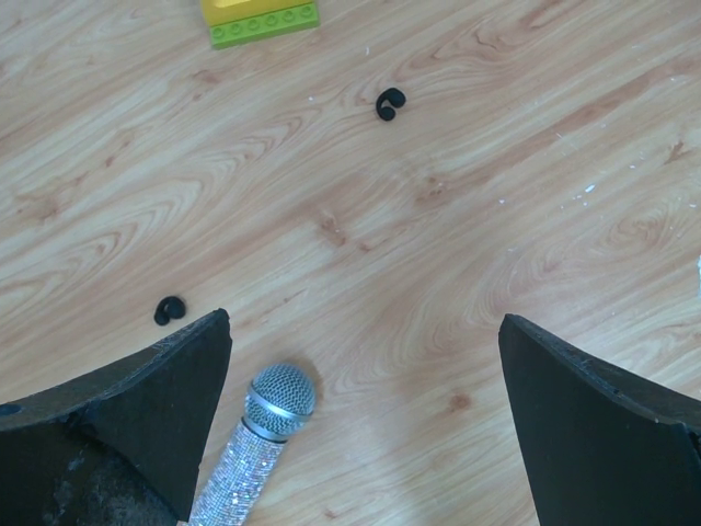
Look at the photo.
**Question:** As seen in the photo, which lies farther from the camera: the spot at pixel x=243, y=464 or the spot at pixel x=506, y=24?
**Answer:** spot at pixel x=506, y=24

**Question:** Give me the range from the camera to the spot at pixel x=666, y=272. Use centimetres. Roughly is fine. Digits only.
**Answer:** 35

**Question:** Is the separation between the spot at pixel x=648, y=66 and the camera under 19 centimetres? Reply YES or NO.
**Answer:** NO

